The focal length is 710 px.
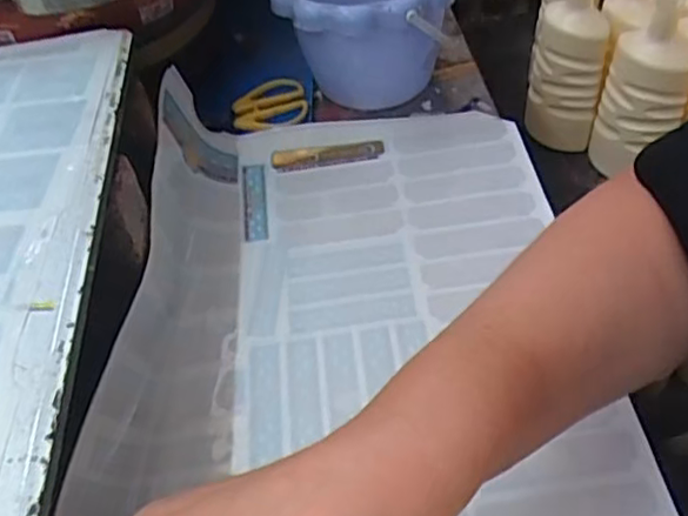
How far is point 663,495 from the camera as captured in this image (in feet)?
1.22

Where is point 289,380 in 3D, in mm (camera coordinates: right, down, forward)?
(-34, 77, 448)

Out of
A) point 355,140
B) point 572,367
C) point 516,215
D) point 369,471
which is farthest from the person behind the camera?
point 355,140

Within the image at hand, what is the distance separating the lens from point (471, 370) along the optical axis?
0.779 ft

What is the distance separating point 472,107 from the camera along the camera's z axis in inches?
24.18

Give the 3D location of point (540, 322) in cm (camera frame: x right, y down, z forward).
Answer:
(7.5, 2.5, 26.7)

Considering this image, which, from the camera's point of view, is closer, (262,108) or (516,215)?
(516,215)

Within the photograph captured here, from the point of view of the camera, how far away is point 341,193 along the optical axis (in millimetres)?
558

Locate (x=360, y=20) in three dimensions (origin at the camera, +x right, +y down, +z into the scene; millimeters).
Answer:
(12, -176, 520)

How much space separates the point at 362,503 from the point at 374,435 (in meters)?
0.02

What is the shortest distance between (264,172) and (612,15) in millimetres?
531

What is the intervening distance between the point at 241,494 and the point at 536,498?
223 mm

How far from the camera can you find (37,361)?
1.052 ft

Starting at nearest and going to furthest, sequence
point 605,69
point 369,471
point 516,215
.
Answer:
point 369,471, point 516,215, point 605,69

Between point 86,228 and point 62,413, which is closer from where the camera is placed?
point 62,413

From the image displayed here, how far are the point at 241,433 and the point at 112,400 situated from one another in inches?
3.08

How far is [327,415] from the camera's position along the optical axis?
1.413ft

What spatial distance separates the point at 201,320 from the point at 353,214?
0.460ft

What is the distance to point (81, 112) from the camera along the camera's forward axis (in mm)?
427

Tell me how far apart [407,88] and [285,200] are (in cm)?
15.8

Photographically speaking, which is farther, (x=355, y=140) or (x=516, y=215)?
(x=355, y=140)

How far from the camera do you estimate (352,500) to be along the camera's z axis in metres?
0.20

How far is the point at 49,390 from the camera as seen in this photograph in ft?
1.02
